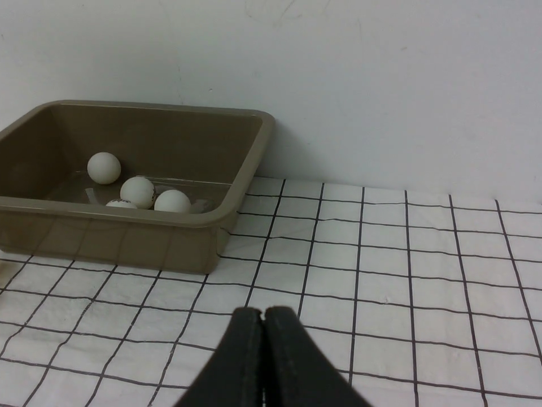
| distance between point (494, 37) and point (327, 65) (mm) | 161 |
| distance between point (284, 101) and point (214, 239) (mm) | 208 |
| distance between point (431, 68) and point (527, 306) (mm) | 247 |
